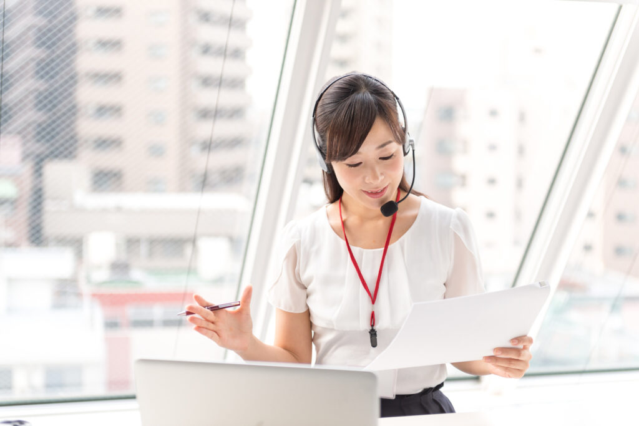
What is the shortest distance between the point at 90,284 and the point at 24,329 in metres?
0.32

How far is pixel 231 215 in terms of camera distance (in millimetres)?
2273

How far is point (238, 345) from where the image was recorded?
127cm

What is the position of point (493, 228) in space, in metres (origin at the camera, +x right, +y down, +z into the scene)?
(0.84, 0.08, 2.62)

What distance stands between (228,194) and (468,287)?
1175mm

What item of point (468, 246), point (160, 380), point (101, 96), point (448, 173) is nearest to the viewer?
point (160, 380)

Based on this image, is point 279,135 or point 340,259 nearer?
point 340,259

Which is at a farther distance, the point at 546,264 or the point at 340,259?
the point at 546,264

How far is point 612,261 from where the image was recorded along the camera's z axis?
2.75 meters

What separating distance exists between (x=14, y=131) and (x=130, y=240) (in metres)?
0.58

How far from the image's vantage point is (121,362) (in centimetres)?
232

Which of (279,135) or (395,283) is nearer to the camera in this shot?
(395,283)

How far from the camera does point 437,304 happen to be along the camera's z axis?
1.04 meters

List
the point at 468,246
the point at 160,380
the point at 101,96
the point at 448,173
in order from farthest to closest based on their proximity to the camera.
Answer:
1. the point at 448,173
2. the point at 101,96
3. the point at 468,246
4. the point at 160,380

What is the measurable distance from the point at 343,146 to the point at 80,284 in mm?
1403

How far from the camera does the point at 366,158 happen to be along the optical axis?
1.34 m

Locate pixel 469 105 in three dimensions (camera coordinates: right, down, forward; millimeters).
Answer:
(676, -486, 2438)

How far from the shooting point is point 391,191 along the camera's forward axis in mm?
1434

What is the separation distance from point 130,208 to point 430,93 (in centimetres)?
134

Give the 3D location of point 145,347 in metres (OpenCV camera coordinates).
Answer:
(-0.74, 0.57, 2.32)

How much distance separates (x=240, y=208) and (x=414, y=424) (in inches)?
53.5

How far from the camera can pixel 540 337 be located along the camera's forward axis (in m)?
2.83

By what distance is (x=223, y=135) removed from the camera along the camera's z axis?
2.17 metres
